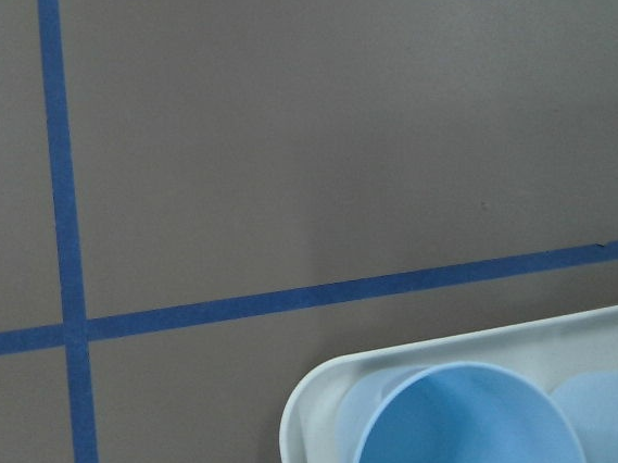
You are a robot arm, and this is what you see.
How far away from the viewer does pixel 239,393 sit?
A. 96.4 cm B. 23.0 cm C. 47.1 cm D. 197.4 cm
B
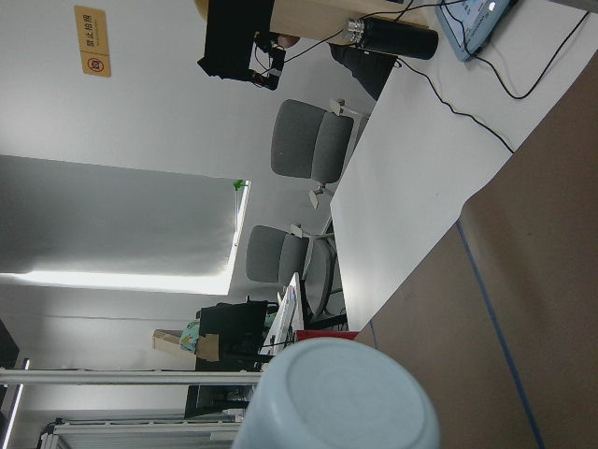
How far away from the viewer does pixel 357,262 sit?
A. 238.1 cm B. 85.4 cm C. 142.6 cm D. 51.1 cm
C
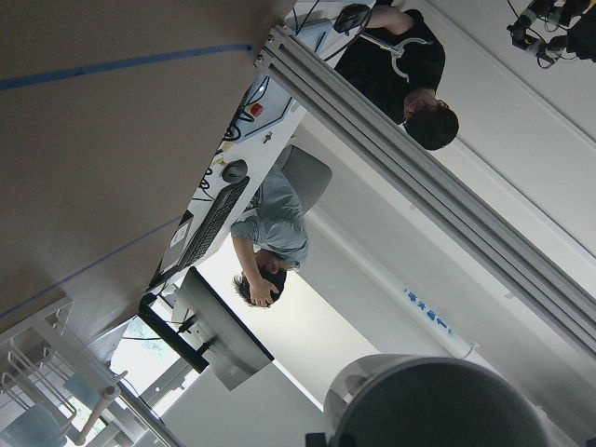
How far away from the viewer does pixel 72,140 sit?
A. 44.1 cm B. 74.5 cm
A
